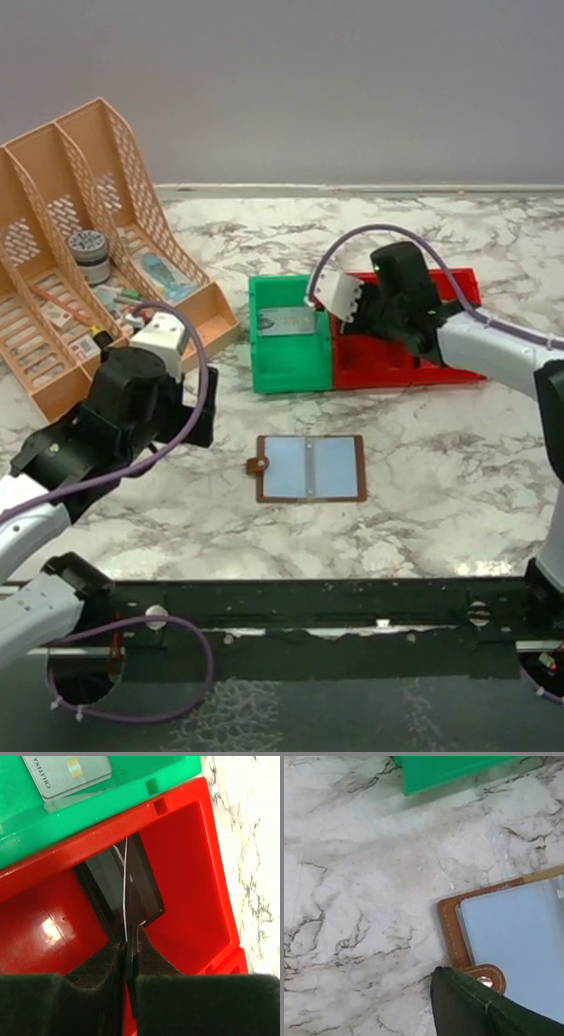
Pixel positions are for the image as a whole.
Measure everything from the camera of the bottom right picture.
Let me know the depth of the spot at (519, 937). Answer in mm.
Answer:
314 millimetres
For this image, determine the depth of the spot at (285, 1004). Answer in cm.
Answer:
28 centimetres
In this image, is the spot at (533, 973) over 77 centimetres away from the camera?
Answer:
no
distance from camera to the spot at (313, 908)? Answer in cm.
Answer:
29 centimetres
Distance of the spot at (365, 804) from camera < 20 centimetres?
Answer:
no
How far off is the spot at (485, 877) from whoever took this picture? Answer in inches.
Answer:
13 inches
